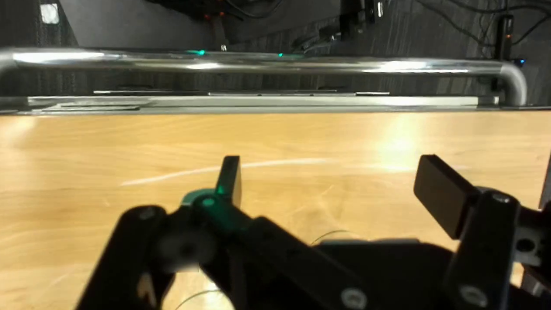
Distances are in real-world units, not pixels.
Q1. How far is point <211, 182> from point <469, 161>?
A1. 32.6 centimetres.

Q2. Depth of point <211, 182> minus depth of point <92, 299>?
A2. 27.6 centimetres.

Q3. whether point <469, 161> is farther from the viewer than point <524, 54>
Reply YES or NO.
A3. NO.

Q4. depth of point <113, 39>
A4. 42.5 centimetres.

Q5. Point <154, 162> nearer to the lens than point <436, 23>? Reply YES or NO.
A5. YES.

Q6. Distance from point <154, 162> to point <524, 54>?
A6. 171.8 centimetres.

